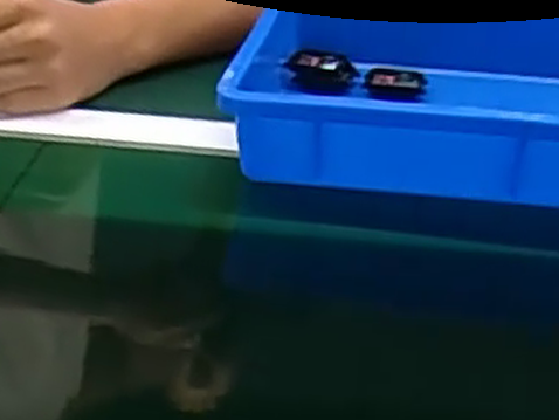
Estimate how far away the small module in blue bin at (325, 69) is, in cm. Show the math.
Endpoints: (284, 63), (357, 75)
True size ~ 5.9 cm
Apparent size = sqrt((357 - 284)**2 + (75 - 63)**2) = 74 px
Focal length ~ 910 px
Distance from the camera = focal length * true size / apparent size = 910 * 5.9 / 74 = 72.6 cm
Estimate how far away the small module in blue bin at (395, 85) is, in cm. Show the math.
Endpoints: (364, 81), (426, 86)
True size ~ 4.9 cm
Apparent size = sqrt((426 - 364)**2 + (86 - 81)**2) = 62 px
Distance from the camera = focal length * true size / apparent size = 910 * 4.9 / 62 = 71.9 cm
